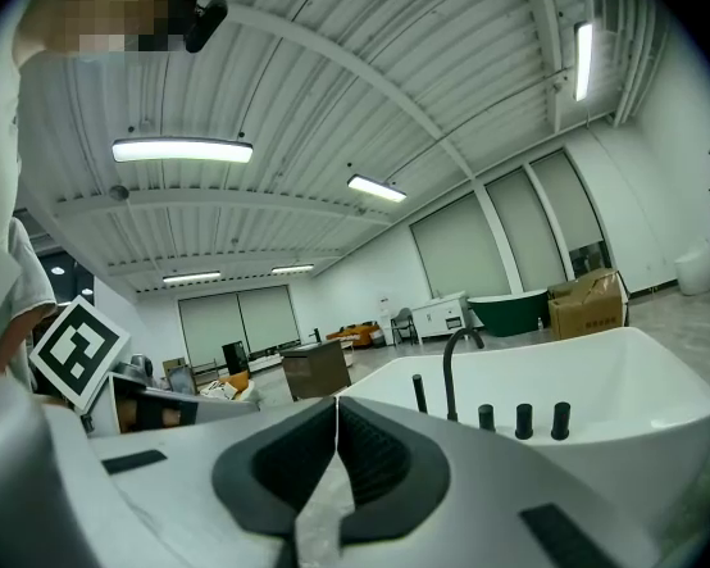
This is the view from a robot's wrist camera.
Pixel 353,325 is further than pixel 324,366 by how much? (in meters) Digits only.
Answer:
3.68
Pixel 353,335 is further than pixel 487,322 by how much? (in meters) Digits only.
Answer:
2.14
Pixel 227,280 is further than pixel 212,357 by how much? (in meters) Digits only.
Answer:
0.70
